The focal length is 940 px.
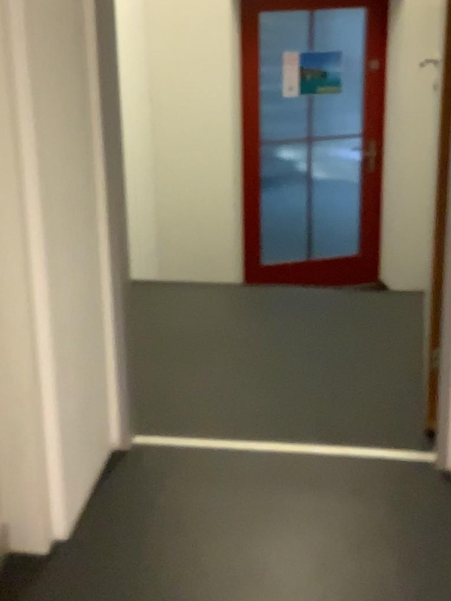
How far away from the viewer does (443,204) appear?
8.45 feet

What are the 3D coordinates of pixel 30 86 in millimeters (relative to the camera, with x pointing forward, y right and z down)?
(2101, -442, -487)

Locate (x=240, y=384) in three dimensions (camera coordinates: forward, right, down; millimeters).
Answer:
(3249, 54, 282)

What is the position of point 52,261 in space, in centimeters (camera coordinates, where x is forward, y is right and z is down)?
(228, -42, -10)

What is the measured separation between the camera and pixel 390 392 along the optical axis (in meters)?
3.17

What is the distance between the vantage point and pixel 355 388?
3198mm

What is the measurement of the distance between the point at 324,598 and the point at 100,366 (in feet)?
2.95

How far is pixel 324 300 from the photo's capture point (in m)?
3.93

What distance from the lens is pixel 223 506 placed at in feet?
8.50

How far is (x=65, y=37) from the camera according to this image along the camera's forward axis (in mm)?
2232

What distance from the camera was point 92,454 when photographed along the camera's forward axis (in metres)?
2.75

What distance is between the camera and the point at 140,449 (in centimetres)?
284

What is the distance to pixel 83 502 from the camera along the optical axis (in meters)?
2.61
